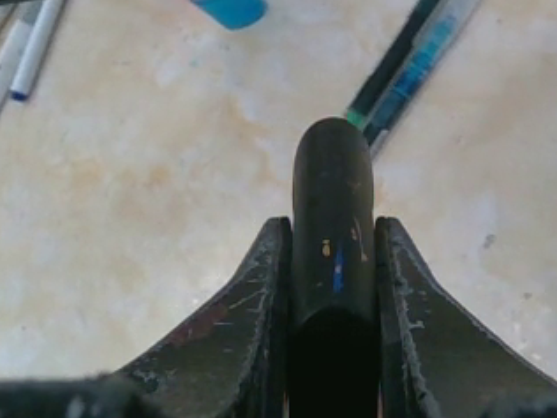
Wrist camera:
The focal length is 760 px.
How far does the camera sit from pixel 482,189? I need it in inches.
About 11.8 inches from the camera.

How far does the camera sit from pixel 434,191? I need it in inches.
About 12.2 inches from the camera.

How far does the camera sit from pixel 198,293? I need it in inches.
About 14.1 inches from the camera.

How far does the camera sit from pixel 261,62? I need it in inches.
About 14.5 inches from the camera.

How far does the camera sit from pixel 478,374? I need it in inches.
About 3.0 inches from the camera.

How far does the camera sit from pixel 163,0? I need it in inches.
About 16.1 inches from the camera.

What is the depth value of pixel 376,408? I need it in inches.
It's roughly 4.4 inches from the lens.

